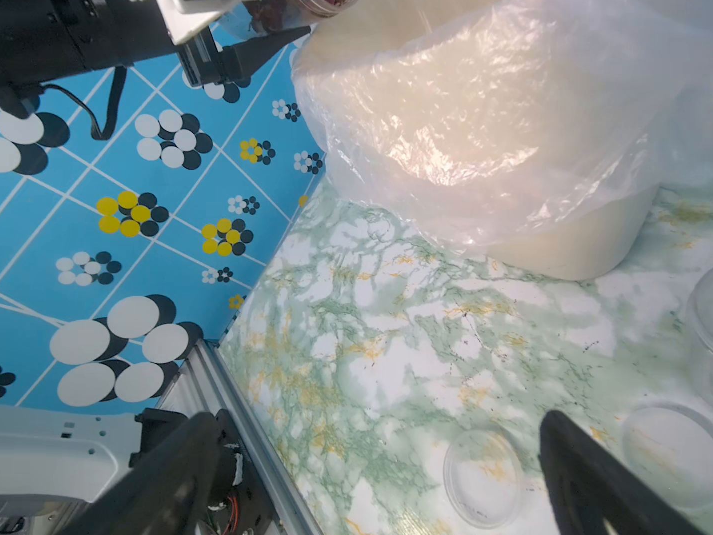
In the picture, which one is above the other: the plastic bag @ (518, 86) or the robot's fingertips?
the plastic bag @ (518, 86)
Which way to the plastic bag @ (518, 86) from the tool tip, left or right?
right
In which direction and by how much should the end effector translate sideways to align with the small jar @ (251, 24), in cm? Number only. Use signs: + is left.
9.0
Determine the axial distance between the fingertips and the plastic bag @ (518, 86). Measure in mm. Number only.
81
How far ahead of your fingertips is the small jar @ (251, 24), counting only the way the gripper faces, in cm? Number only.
22.7
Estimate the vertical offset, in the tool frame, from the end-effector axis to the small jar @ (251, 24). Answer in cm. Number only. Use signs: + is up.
11.1
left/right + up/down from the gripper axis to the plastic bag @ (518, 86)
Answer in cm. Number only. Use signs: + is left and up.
-5.7, 7.9
